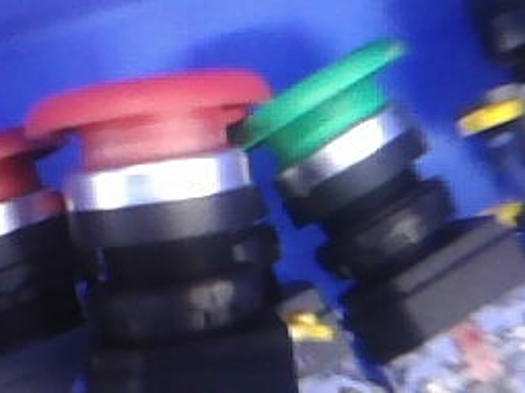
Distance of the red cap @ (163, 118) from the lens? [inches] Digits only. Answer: 5.5
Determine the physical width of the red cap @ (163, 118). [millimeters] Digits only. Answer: 12
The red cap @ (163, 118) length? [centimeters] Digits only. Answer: 3.3
